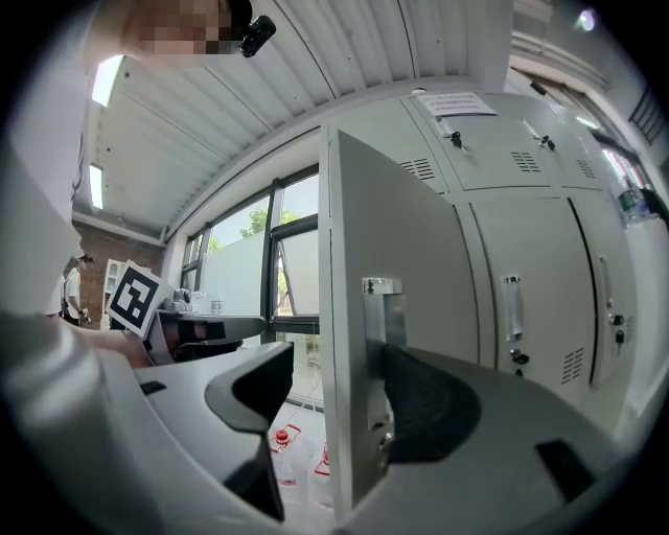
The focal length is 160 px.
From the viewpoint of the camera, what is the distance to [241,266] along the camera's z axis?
1.61 m

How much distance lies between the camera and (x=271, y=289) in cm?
132.5

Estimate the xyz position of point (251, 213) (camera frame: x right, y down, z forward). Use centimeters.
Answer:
(-107.9, -68.3, 178.3)

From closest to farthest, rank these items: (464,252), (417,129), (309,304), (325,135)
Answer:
(464,252), (417,129), (325,135), (309,304)

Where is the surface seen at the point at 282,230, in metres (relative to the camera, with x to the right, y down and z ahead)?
(-0.499, -0.344, 1.378)

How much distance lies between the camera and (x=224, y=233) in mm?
1985

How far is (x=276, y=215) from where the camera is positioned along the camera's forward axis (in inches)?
59.53

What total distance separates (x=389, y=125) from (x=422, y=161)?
6.85 inches

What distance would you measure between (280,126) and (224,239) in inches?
63.89

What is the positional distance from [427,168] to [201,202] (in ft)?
9.34

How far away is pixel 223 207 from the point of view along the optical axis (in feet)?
6.31

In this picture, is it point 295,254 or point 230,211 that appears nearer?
point 295,254

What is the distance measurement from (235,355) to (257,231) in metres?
1.85

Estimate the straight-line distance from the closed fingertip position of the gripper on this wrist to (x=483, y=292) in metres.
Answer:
0.27

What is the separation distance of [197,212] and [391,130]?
9.407 feet

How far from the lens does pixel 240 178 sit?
148.6cm

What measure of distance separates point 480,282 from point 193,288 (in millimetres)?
3111

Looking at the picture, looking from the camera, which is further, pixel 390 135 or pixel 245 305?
pixel 245 305

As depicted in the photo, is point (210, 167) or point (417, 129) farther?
point (210, 167)

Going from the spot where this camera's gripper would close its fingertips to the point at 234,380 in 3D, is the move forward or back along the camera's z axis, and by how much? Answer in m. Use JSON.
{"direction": "back", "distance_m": 0.062}

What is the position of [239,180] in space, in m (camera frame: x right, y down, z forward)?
(-1.121, -1.011, 1.511)

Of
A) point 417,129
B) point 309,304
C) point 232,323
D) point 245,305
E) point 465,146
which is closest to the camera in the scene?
point 232,323

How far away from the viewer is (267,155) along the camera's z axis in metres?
1.36

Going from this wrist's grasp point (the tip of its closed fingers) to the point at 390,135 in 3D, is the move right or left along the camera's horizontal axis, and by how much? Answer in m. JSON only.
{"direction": "right", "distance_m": 0.147}

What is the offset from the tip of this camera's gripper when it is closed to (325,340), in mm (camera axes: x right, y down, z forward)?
(-17, 91, 193)

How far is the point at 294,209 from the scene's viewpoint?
152.1 centimetres

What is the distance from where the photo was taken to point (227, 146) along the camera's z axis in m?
1.33
